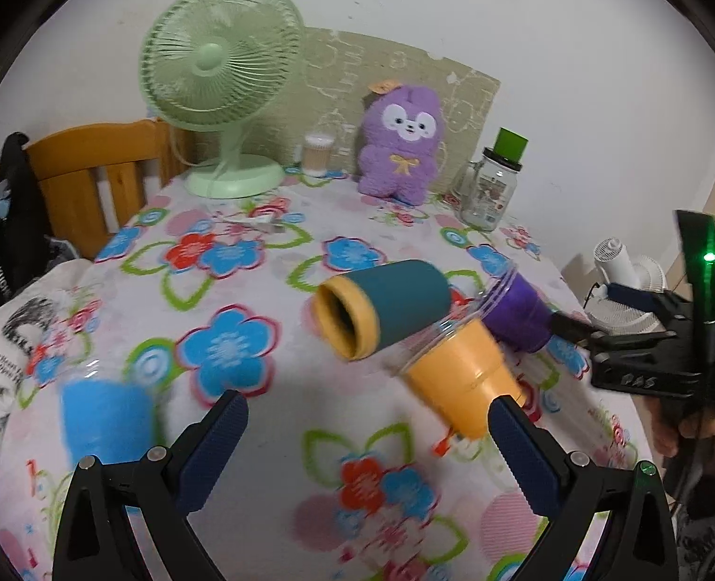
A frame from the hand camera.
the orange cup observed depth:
6.7 in
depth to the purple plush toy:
16.6 in
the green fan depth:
10.0 in
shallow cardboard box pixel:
no shallow cardboard box in this image
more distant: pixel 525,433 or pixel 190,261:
pixel 190,261
